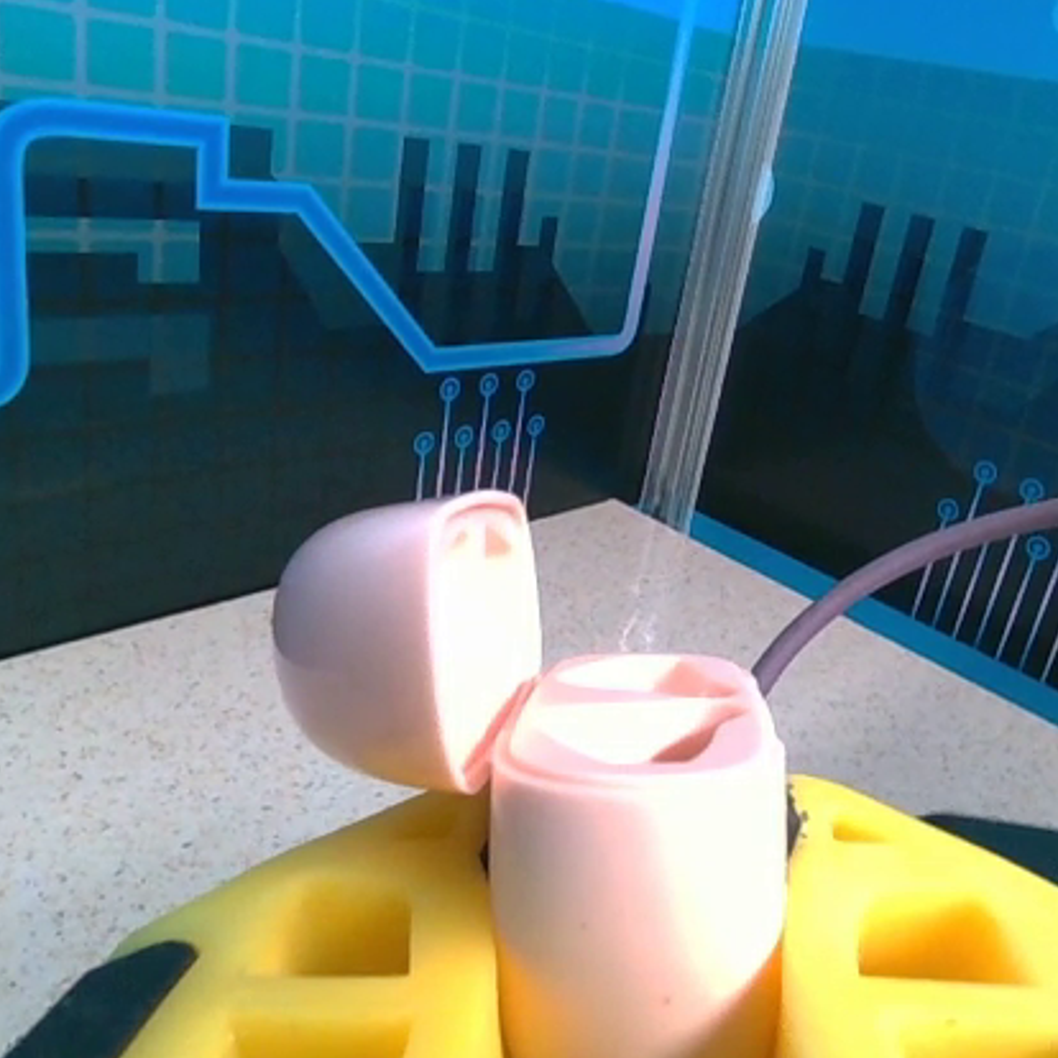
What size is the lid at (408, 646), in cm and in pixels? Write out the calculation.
True size ≈ 2.1 cm
Edge pixels: (396, 507), (421, 787)
Size in pixels = √((421 - 396)² + (787 - 507)²) = 281 px
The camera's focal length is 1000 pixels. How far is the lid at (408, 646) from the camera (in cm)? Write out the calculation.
Depth = focal length × true size / size in pixels = 1000 × 2.1 / 281 = 7.5 cm
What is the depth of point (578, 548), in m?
0.801
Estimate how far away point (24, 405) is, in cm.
50.7
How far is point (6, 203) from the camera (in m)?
0.469
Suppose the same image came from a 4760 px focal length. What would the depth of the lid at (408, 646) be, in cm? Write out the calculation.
Depth = focal length × true size / size in pixels = 4760 × 2.1 / 281 = 35.6 cm
